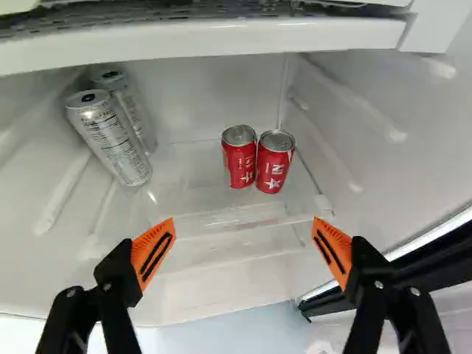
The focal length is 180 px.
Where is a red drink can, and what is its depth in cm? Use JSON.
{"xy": [276, 147], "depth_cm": 26.1}
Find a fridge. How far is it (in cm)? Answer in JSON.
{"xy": [364, 80], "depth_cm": 20.3}
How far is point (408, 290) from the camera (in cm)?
10.0
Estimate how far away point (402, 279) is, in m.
0.204
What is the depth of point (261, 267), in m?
0.568
